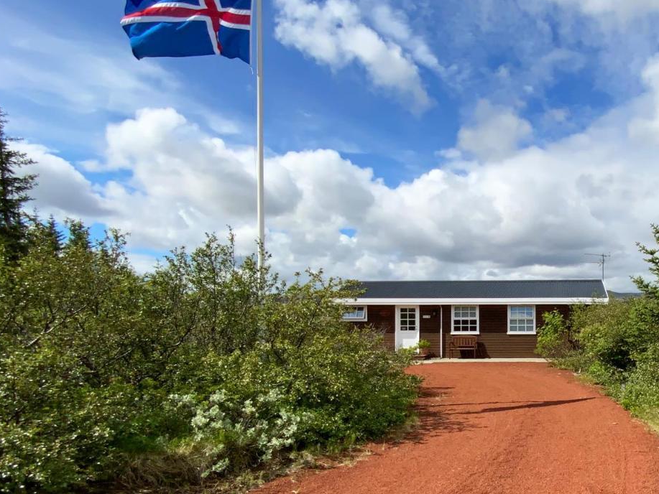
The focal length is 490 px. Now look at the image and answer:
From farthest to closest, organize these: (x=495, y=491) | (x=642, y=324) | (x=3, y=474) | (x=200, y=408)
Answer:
(x=642, y=324), (x=200, y=408), (x=495, y=491), (x=3, y=474)

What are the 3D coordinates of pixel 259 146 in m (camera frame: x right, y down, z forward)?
(-1.25, -1.80, 8.96)

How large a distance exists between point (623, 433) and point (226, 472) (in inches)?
218

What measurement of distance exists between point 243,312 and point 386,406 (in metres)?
2.63

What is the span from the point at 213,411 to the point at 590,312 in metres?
13.6

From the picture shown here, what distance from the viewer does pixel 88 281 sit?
6.16 meters

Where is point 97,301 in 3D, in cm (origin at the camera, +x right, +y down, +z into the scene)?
(-285, 68, 619)

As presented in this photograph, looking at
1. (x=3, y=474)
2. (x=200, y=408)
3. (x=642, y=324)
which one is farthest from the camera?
(x=642, y=324)

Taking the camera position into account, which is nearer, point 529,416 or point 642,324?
point 529,416

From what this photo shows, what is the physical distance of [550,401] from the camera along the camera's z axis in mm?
9421

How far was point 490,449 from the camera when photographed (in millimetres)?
6049

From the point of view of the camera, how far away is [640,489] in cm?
458

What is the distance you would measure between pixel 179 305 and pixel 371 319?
1409 centimetres

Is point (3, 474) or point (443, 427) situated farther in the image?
point (443, 427)

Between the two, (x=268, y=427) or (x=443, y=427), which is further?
(x=443, y=427)

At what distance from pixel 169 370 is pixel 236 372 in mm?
952

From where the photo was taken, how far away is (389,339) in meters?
20.0

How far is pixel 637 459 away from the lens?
18.1 feet

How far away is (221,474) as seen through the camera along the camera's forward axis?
502 centimetres

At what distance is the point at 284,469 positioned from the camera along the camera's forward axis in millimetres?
5352

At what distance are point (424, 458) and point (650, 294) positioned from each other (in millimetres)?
7056

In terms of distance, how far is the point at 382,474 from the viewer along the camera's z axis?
523 cm

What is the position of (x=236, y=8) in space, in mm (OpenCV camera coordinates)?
(-1631, -4205, 8795)
